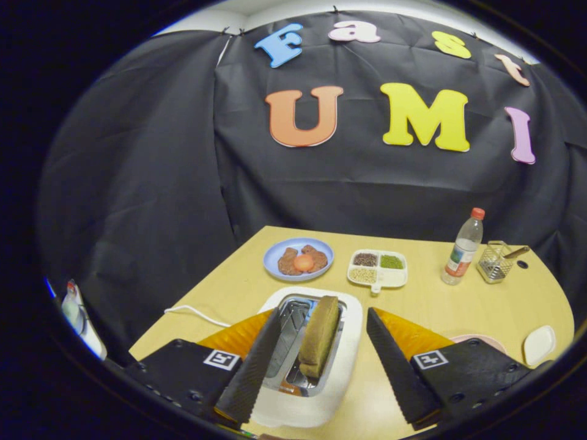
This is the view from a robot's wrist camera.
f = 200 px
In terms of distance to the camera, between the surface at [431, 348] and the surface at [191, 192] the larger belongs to the surface at [191, 192].
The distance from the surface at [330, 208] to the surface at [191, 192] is 59.1 cm.
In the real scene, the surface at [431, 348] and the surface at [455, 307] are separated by 39.1 cm, point to point.
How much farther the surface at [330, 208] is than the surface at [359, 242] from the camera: 16.0 cm.
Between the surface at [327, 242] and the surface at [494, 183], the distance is 76.8 cm.
